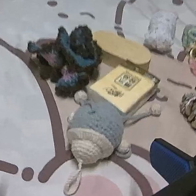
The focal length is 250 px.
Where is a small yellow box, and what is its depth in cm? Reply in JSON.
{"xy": [121, 88], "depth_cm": 26.9}
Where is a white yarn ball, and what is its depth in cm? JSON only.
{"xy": [160, 31], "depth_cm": 34.3}
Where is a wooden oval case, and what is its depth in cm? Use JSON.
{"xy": [123, 47], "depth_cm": 32.8}
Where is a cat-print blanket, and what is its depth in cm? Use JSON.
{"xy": [15, 106], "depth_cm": 27.6}
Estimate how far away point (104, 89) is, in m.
0.269
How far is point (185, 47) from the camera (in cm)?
36.8
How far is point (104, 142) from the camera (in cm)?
20.7
